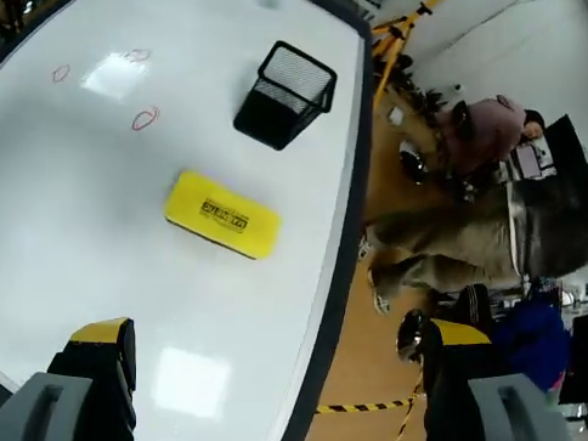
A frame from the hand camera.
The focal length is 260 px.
To tow the whiteboard @ <88, 156> closer to the centre of the photo, which side of it should the rope be tied to, right or left? right
With x growing to the right, is centre_x minus the whiteboard @ <88, 156>'s x less than zero? no
